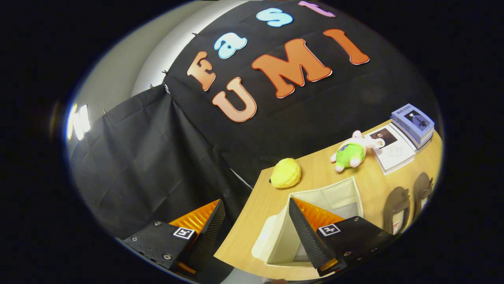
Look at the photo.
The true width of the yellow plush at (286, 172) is 6.0 inches.
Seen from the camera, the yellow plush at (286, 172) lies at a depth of 23.6 inches.
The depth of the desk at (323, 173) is 21.3 inches.
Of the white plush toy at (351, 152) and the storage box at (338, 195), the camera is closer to the storage box.
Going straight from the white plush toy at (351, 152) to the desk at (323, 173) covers 8.1 inches.
